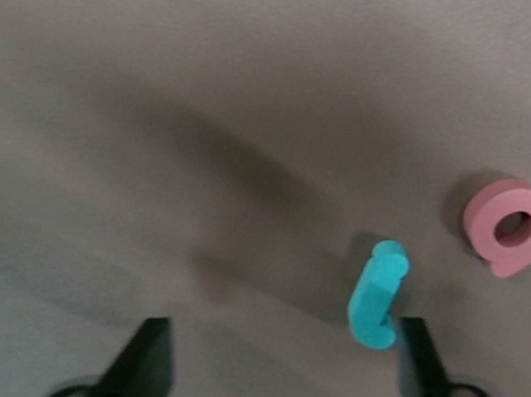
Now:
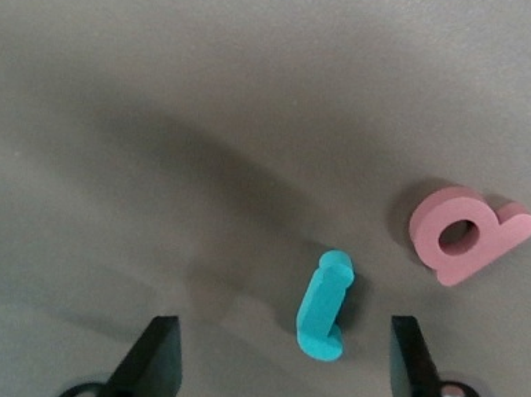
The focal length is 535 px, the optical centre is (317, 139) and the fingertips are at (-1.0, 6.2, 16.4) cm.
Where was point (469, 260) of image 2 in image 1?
[524, 252]
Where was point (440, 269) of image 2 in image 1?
[495, 261]
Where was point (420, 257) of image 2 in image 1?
[474, 248]
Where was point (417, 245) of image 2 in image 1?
[472, 236]
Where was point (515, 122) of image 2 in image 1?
out of view
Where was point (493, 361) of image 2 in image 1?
out of view
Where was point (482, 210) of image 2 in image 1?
out of view
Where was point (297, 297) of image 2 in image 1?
[347, 286]
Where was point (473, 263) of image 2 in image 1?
[528, 254]
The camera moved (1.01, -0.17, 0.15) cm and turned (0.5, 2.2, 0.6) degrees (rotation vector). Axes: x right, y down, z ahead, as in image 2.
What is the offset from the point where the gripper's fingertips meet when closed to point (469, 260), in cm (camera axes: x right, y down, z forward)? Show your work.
Same point in image 1: (524, 252)
Lens distortion: small
Without the rotation = (524, 252) rotated by (-0.5, -2.2, -0.6) degrees = (502, 253)
Parallax in x = 502 - 469 = 33 px
Pixels from centre = 502 - 317 = 185 px
Depth = (focal length × move right - pixels from centre × move ahead) / parallax = (535 × 1.01 - 185 × 0.15) / 33 = (540.35 - 27.75) / 33 = 512.6 / 33 = 15.5 cm
Right of the camera = (x - centre x) × depth / focal length = (469 - 317) × 15.5 / 535 = 4.4 cm
Down from the camera = (y - centre y) × depth / focal length = (260 - 139) × 15.5 / 535 = 3.5 cm
From the fingertips = (right, down, depth) - fingertips = (4.4, 3.5, 15.5) - (-1.0, 6.2, 16.4) = (5.4, -2.7, -0.9) cm
If I closed now, would that point be between the fingertips? no
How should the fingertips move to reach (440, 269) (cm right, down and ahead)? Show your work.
Same point in image 1: (495, 261)
Lens distortion: small
Without the rotation = (495, 261) rotated by (-0.5, -2.2, -0.6) degrees = (474, 263)
Parallax in x = 474 - 440 = 34 px
Pixels from centre = 474 - 317 = 157 px
Depth = (focal length × move right - pixels from centre × move ahead) / parallax = (535 × 1.01 - 157 × 0.15) / 34 = (540.35 - 23.55) / 34 = 516.8 / 34 = 15.2 cm
Right of the camera = (x - centre x) × depth / focal length = (440 - 317) × 15.2 / 535 = 3.5 cm
Down from the camera = (y - centre y) × depth / focal length = (269 - 139) × 15.2 / 535 = 3.7 cm
From the fingertips = (right, down, depth) - fingertips = (3.5, 3.7, 15.2) - (-1.0, 6.2, 16.4) = (4.5, -2.5, -1.2) cm
If I closed now, would that point be between the fingertips? no
